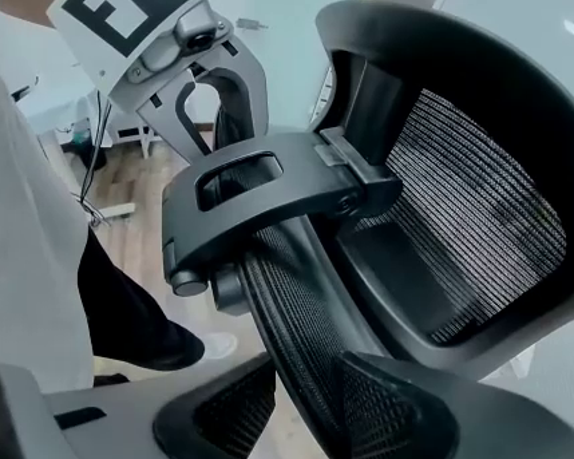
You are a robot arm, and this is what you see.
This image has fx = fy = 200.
Question: What's the distance to point x=151, y=149 from the camera position? A rough figure will do.
Answer: About 5 ft

Question: What's the distance to point x=321, y=99 from the camera position? A rough figure will do.
Answer: About 6 ft

Question: What's the distance to point x=142, y=277 from the camera position? A rough figure will do.
Answer: About 3 ft

